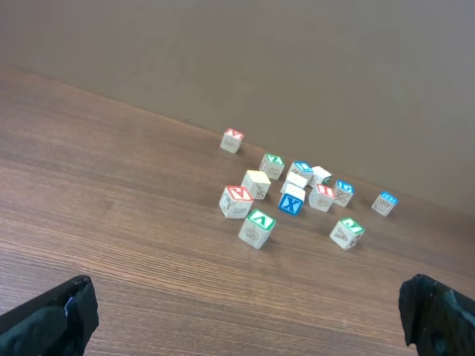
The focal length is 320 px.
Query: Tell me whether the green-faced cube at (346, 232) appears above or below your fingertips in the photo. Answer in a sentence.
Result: In the photo, the green-faced cube at (346, 232) is above the fingertips.
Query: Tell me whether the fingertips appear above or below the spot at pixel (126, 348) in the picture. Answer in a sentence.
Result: In the picture, the fingertips are above the spot at pixel (126, 348).
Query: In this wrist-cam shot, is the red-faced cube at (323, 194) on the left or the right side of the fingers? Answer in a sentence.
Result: The red-faced cube at (323, 194) is positioned to the gripper's right.
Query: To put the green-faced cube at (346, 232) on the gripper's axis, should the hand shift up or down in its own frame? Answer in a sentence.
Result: For pointing at the green-faced cube at (346, 232), the required vertical shift in gripper coordinates is down.
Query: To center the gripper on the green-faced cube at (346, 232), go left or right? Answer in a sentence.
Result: The lateral correction needed for the green-faced cube at (346, 232) is to the right.
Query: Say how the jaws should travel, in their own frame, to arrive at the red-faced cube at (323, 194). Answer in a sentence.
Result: The hand-frame displacement from the fingertips to the red-faced cube at (323, 194) is 10.7 cm to the right, 16.9 cm down and 36.8 cm forward.
